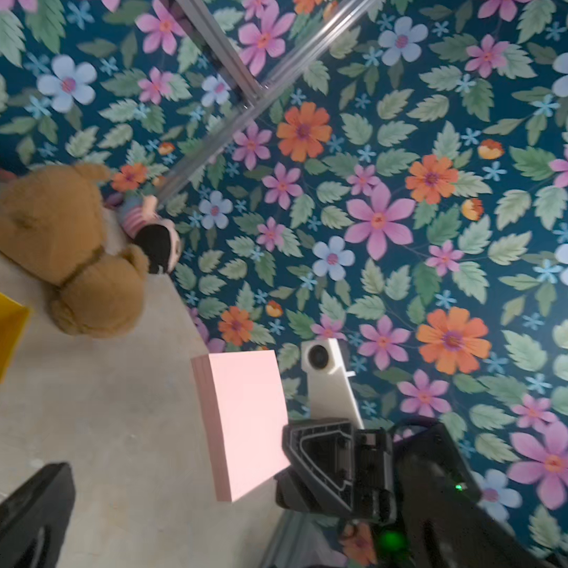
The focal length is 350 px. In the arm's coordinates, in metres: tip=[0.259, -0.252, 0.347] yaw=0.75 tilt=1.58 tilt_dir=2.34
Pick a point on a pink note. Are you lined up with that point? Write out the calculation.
Pink note: pixel (241, 421)
Spot straight below the gripper: left of the image
Error right in the image ≈ 0.058 m
Error up in the image ≈ 0.095 m
Image right, in the arm's axes = (cos(yaw), sin(yaw)) = (cos(0.75), sin(0.75)) = (0.732, 0.682)
Image up, in the arm's axes = (-sin(yaw), cos(yaw)) = (-0.682, 0.732)
Move = error right × image right + error up × image up = 0.058 × (0.732, 0.682) + 0.095 × (-0.682, 0.732) = (-0.022, 0.109) m
New position = tip + move = (0.259, -0.252) + (-0.022, 0.109) = (0.237, -0.143) m
Length of the move = √((-0.022)² + 0.109²) = 0.111 m
Lined up (within 0.02 m)? 0.111 ≥ 0.02, so no
